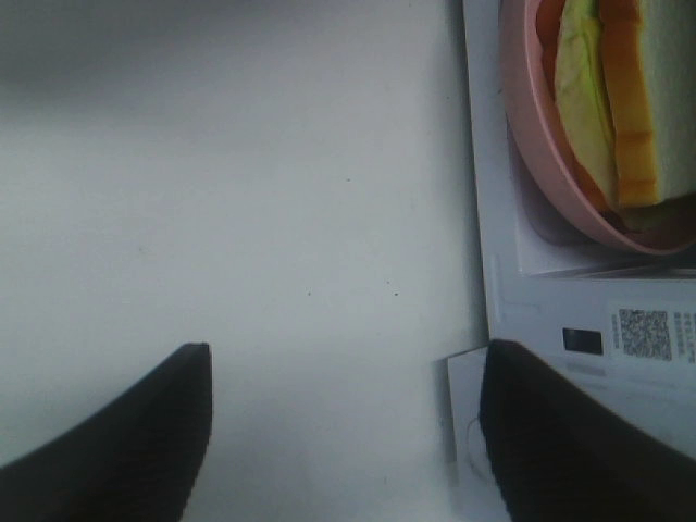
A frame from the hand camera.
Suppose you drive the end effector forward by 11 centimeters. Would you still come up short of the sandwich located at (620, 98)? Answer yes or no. Yes
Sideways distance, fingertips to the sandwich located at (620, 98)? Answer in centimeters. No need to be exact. 15 centimeters to the right.
